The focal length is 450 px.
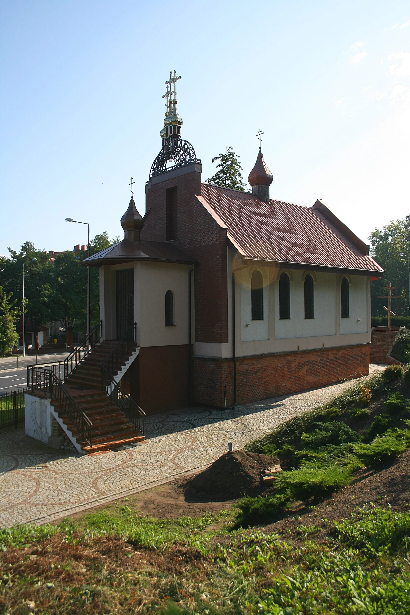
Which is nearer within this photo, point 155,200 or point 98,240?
point 155,200

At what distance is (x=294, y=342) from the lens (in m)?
20.2

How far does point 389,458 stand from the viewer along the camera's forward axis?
789cm

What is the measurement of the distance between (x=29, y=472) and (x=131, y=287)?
868 centimetres

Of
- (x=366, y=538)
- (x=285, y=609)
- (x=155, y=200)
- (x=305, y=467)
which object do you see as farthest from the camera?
(x=155, y=200)

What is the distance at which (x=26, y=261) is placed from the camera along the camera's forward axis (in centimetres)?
4916

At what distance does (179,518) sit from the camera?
7.57 m

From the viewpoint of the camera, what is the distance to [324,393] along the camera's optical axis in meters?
19.5

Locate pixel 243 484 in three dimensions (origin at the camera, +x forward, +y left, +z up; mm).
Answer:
(8523, -731, -3383)

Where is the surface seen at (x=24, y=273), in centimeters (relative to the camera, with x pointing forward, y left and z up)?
(4934, 1992, 370)

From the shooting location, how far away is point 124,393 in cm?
1412

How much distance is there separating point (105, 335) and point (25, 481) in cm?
844

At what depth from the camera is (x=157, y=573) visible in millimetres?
5070

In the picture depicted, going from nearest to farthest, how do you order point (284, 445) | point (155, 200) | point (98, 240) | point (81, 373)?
point (284, 445) < point (81, 373) < point (155, 200) < point (98, 240)

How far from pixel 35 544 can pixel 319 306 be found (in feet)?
60.0

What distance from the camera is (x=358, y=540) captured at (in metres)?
5.08

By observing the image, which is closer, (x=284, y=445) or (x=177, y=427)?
(x=284, y=445)

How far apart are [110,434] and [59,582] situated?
8.19 meters

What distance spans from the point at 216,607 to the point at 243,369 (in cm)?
1346

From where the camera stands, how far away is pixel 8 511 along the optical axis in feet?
27.7

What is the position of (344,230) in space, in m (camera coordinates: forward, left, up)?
(26.28, -8.20, 4.55)

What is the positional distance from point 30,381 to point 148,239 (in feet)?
26.6

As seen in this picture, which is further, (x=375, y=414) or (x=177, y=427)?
(x=177, y=427)
